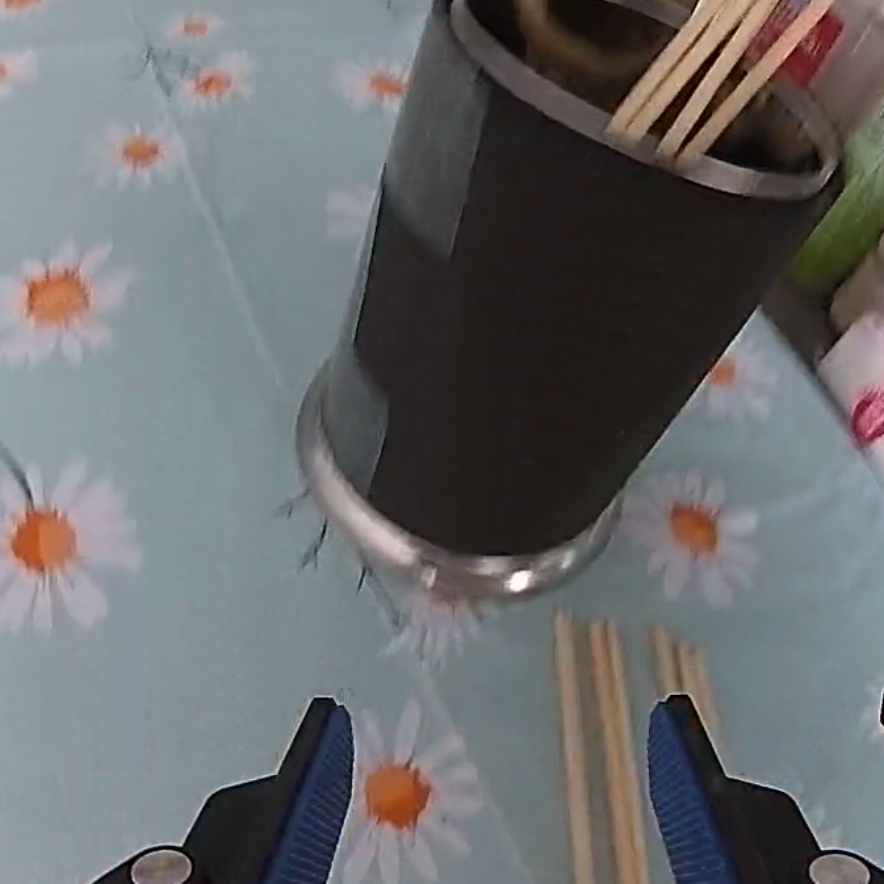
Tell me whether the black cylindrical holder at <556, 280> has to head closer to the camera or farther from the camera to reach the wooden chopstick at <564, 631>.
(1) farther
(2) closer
(1)
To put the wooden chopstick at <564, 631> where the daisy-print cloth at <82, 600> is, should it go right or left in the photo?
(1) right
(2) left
(2)
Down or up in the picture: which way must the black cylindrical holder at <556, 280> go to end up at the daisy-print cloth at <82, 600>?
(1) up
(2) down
(2)
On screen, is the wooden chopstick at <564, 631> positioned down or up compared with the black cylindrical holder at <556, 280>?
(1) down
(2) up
(1)
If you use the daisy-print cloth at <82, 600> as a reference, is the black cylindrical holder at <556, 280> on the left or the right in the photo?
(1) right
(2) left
(1)
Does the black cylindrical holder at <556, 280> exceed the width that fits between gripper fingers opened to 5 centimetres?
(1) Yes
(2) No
(1)
